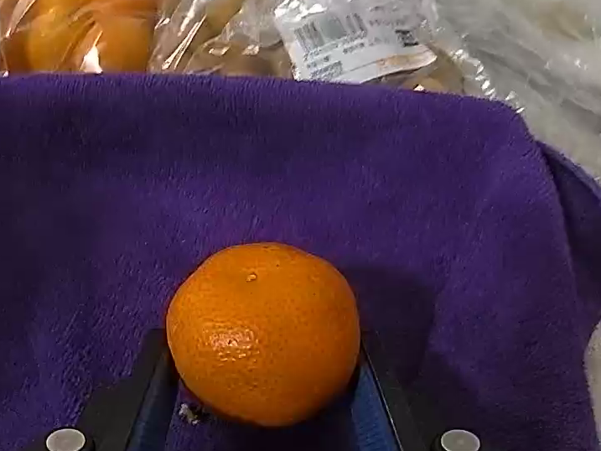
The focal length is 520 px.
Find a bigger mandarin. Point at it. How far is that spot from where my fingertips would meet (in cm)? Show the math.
Where the fingertips would meet: at (266, 354), depth ~ 12.9 cm
Bigger mandarin: at (263, 321), depth ~ 9.7 cm
Ahead = object depth - fingertip depth = 9.7 - 12.9 = -3.2 cm
Right of the fingertips ~ -0.1 cm
Down from the fingertips ~ -1.6 cm
Total distance = sqrt(ahead**2 + right**2 + down**2) = sqrt((-3.2)**2 + (-0.1)**2 + (-1.6)**2) = 3.6 cm
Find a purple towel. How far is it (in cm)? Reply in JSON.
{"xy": [2, 234], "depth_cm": 16.0}
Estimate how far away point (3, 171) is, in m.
0.171
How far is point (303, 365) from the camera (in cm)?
9.5
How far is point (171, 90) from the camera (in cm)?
15.1
